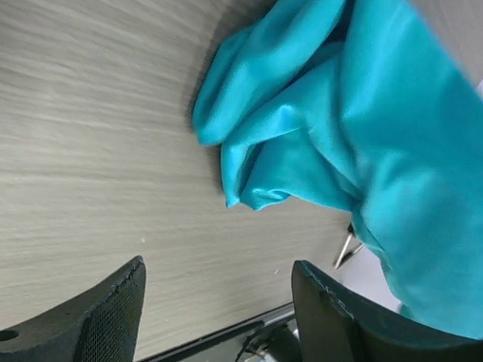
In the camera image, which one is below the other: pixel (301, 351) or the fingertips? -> pixel (301, 351)
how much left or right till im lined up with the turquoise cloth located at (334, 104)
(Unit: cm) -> right by 7 cm
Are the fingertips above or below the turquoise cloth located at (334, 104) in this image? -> below
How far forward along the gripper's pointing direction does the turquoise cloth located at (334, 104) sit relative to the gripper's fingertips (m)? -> 0.12 m
